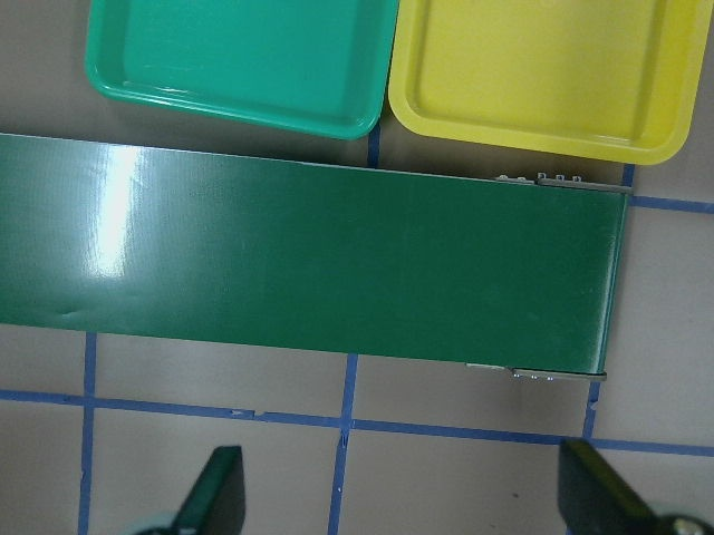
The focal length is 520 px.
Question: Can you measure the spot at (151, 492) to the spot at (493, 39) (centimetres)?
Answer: 53.9

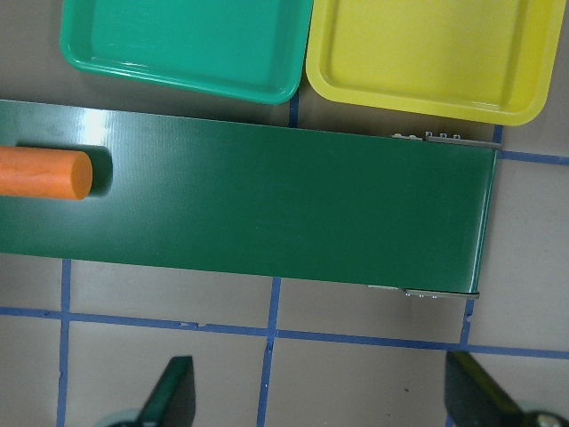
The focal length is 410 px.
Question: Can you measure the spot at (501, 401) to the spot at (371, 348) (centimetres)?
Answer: 41.9

